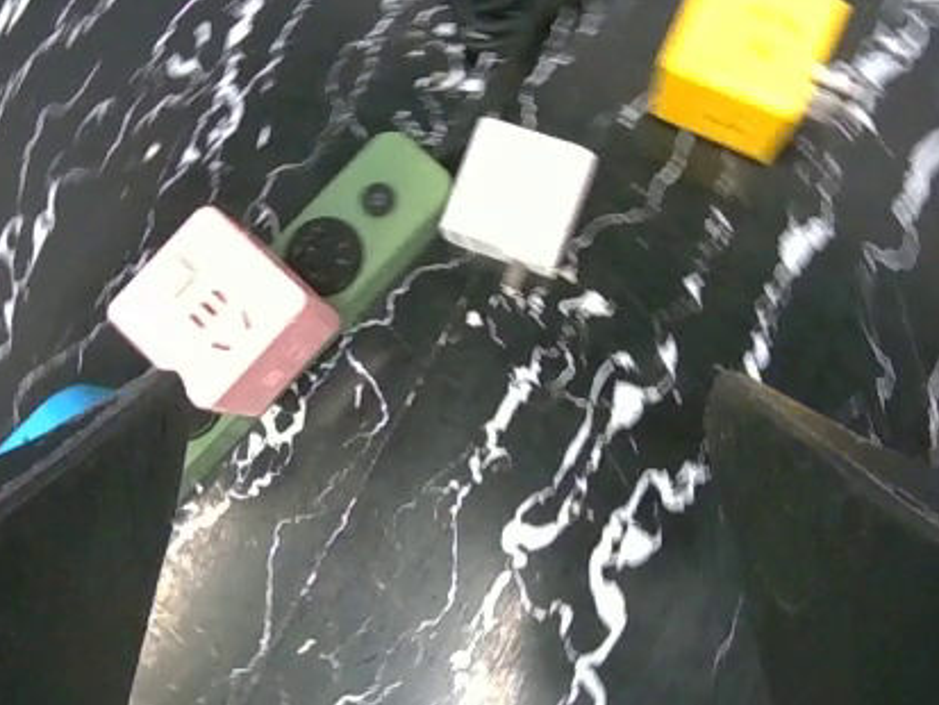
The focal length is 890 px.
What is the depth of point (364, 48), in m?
0.46
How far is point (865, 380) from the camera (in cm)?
39.5
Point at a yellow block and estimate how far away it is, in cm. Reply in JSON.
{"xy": [753, 35], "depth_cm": 37.2}
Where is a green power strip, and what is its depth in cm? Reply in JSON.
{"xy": [369, 224], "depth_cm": 40.6}
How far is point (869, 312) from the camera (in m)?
0.40
